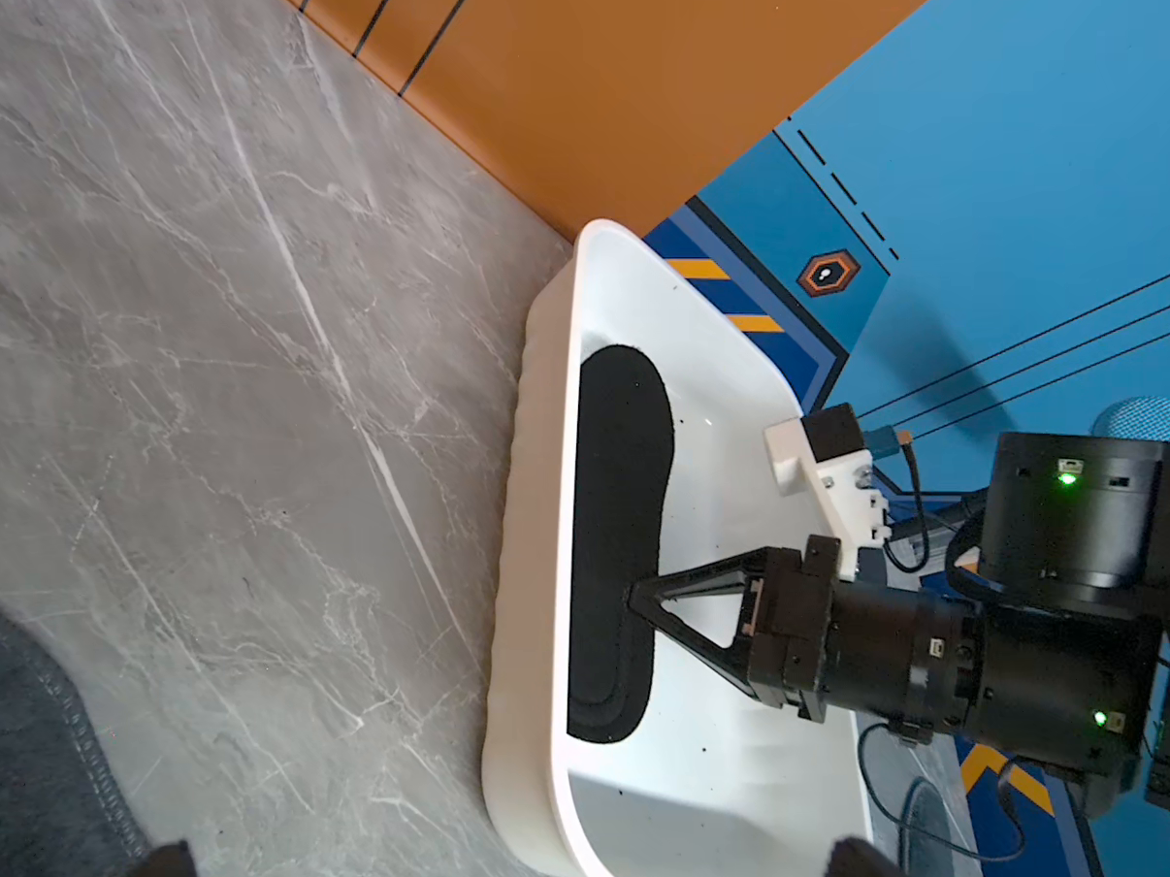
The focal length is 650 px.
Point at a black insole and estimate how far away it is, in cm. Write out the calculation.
Location: (625, 411)
Edge pixels: (612, 741), (629, 347)
Apparent span = √((629 − 612)² + (741 − 347)²) = 394 px
True span ≈ 25.0 cm
Distance from the camera = focal length × true span ÷ apparent span = 650 × 25.0 ÷ 394 = 41.2 cm
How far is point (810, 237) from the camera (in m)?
0.51
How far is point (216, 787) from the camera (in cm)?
23.0
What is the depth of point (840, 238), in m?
0.51
